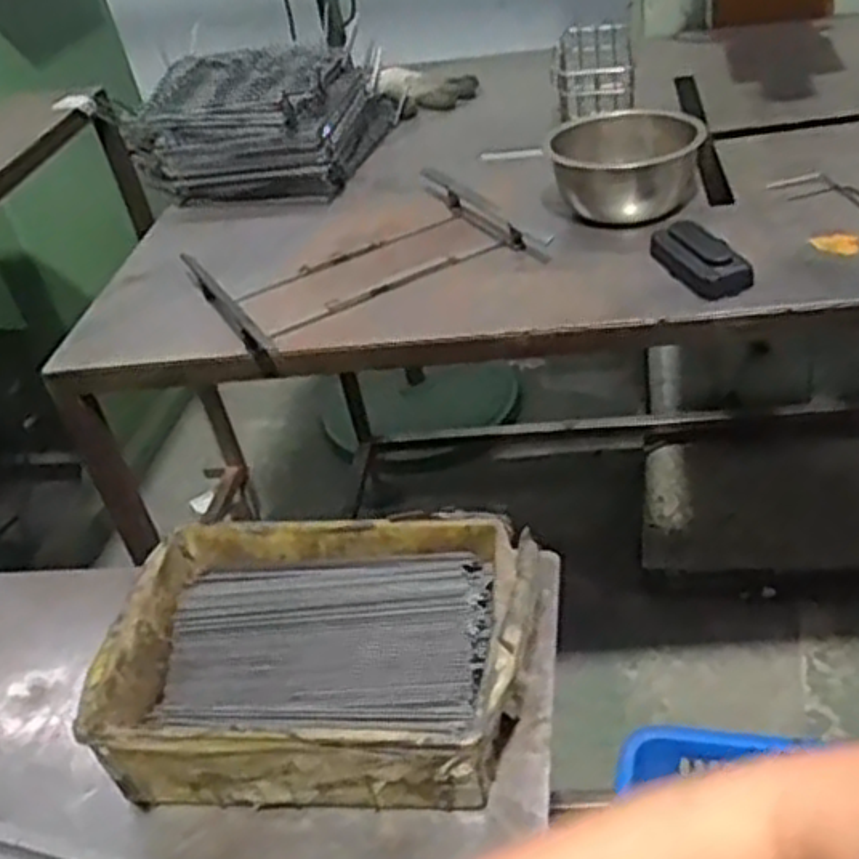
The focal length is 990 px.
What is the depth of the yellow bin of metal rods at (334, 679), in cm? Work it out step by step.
Endpoints: (92, 662), (522, 662)
Actual span ≈ 27.4 cm
Span in the image = 522 - 92 = 430 px
Depth = focal length * actual span / span in the image = 990 * 27.4 / 430 = 63.1 cm
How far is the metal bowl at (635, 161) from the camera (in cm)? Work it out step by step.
Endpoints: (545, 141), (707, 140)
Actual span ≈ 15.9 cm
Span in the image = sqrt((707 - 545)^2 + (141 - 140)^2) = 162 px
Depth = focal length * actual span / span in the image = 990 * 15.9 / 162 = 97.2 cm
